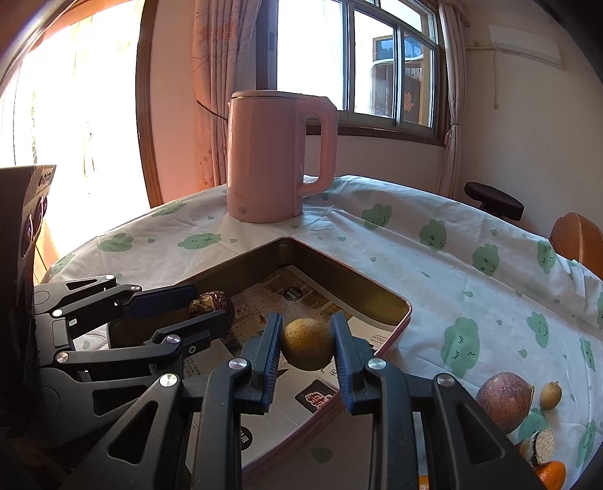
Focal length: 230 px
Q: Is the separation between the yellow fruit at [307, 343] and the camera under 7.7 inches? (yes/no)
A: yes
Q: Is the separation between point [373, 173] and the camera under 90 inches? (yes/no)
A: yes
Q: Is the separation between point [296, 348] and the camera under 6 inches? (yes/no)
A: yes
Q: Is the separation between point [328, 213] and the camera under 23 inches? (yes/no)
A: yes
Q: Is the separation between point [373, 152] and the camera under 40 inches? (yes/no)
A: no
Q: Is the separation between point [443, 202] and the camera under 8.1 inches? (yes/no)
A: no
